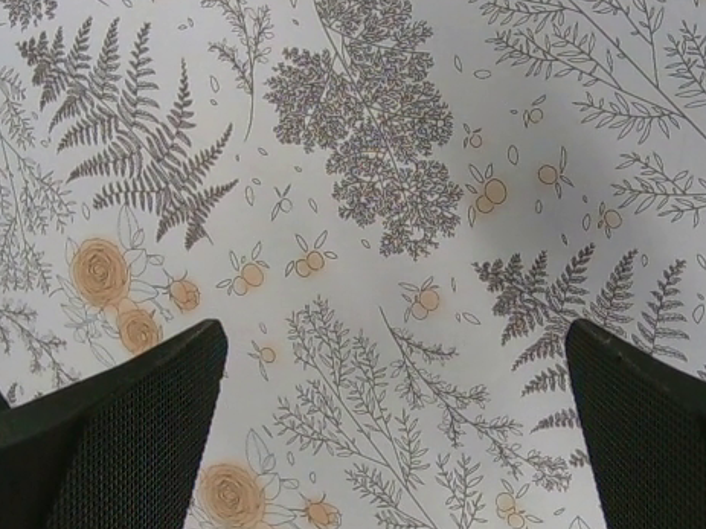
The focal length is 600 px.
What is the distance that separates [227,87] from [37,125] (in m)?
0.126

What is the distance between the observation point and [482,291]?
27.6cm

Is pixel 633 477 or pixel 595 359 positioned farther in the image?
pixel 595 359

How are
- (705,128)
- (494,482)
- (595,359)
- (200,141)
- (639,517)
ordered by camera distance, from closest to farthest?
1. (639,517)
2. (595,359)
3. (705,128)
4. (494,482)
5. (200,141)

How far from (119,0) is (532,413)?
29.8 cm

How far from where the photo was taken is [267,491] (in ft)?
1.093

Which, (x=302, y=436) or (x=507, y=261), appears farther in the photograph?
(x=302, y=436)

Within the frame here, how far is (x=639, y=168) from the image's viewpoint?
24.4 cm

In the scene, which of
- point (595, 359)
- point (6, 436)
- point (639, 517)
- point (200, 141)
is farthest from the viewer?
point (200, 141)

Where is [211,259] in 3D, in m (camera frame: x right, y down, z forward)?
(-0.075, -0.002, 0.325)

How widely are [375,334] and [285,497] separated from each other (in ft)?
0.356

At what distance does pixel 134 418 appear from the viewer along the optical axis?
4.03 inches

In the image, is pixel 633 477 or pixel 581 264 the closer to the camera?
pixel 633 477

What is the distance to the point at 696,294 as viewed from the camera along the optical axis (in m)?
0.243

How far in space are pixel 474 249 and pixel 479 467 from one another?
107 millimetres

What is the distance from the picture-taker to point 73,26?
0.335 m

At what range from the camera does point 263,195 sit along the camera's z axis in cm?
30.9

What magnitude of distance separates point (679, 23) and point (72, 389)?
25.0 cm

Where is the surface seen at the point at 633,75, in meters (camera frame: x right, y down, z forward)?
(0.117, -0.079, 0.240)

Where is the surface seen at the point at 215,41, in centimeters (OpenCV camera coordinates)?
(-6.9, -11.2, 30.6)

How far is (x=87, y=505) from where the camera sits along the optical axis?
0.290ft

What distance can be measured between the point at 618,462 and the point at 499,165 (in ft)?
0.572

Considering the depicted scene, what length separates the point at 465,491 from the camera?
29.2cm
